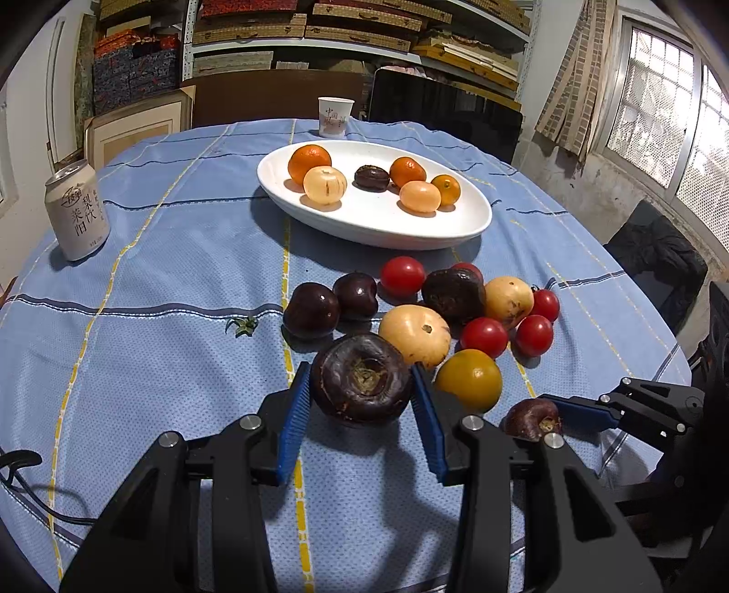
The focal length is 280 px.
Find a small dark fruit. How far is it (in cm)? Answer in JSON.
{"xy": [312, 311], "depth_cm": 14.9}
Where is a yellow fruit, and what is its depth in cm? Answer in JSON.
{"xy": [469, 375], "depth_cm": 12.7}
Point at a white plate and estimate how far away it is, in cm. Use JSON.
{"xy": [464, 223], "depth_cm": 28.1}
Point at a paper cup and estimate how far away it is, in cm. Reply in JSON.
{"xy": [335, 110], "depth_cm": 44.9}
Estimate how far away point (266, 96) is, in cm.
100.6
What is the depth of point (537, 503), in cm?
4.9
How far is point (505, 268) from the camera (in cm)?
25.4
